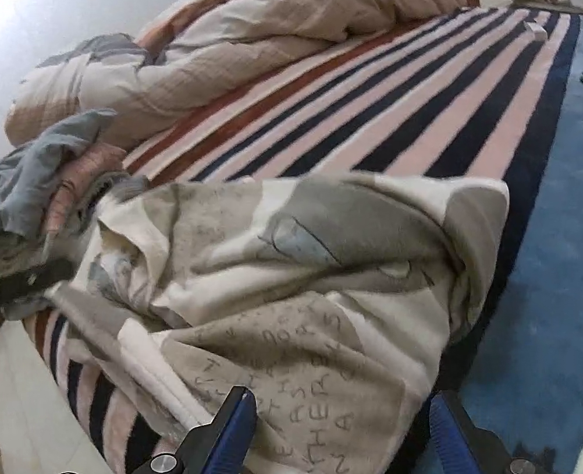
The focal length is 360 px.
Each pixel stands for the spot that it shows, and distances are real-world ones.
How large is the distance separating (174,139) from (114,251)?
0.441 metres

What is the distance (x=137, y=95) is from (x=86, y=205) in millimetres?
343

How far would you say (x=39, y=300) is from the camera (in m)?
0.328

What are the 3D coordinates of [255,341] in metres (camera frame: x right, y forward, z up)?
(-0.014, 0.128, -0.038)

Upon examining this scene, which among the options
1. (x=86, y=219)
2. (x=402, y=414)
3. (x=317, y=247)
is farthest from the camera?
(x=86, y=219)

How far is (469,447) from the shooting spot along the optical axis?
67 mm

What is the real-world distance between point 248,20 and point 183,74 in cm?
19.5

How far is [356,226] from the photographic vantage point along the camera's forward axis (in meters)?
0.136

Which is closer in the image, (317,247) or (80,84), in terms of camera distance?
(317,247)

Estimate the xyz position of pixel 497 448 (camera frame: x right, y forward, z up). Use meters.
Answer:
(0.049, 0.065, -0.050)

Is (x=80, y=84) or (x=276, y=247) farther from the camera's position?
(x=80, y=84)

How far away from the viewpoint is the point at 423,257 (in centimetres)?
13.5

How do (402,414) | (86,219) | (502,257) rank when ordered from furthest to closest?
(86,219), (502,257), (402,414)

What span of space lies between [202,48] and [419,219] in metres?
0.708

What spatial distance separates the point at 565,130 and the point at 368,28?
0.653m

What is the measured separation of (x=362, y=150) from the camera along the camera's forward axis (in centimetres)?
33.9

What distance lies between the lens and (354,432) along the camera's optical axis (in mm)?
108

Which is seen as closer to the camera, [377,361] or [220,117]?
[377,361]

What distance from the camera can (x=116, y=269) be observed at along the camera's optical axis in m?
0.185

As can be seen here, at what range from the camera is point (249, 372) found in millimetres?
126

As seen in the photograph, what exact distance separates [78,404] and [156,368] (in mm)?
159

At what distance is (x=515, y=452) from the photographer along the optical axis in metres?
0.114

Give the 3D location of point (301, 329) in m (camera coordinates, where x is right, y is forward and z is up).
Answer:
(0.003, 0.123, -0.032)
